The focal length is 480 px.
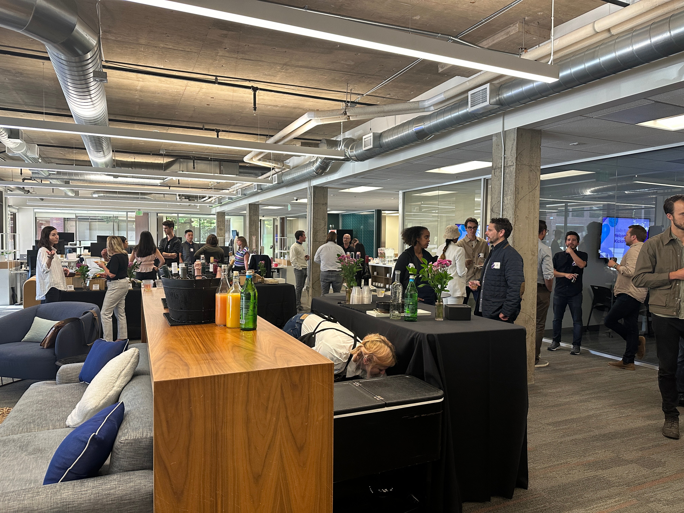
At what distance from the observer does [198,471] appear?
1.50 meters

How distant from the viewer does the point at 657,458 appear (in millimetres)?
3283

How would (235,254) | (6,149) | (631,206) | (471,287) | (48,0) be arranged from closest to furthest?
(48,0)
(471,287)
(631,206)
(6,149)
(235,254)

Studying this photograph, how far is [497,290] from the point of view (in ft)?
14.5

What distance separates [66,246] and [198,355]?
14.2 metres

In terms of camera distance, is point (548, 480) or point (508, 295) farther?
point (508, 295)

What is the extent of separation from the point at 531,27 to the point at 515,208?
1755 millimetres

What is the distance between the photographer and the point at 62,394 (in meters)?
3.11

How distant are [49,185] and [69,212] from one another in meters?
10.6

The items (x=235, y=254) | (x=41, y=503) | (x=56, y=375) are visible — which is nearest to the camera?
(x=41, y=503)

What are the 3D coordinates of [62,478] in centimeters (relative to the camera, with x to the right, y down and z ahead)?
(-101, 81, 174)

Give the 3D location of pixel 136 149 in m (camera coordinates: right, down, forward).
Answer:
(-4.77, -2.49, 11.17)

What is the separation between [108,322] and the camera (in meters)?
6.47

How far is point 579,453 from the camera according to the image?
3.32 m

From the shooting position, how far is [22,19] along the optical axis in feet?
9.32

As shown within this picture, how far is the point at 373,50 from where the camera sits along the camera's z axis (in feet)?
16.6

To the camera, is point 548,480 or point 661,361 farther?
point 661,361

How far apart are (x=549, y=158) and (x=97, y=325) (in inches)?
247

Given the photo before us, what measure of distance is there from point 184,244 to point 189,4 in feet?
29.4

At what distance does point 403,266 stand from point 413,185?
6.47 m

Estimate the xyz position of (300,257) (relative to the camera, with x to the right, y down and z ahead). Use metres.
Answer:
(-0.87, 0.02, 10.15)

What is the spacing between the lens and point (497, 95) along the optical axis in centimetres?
435

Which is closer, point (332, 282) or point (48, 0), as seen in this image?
point (48, 0)
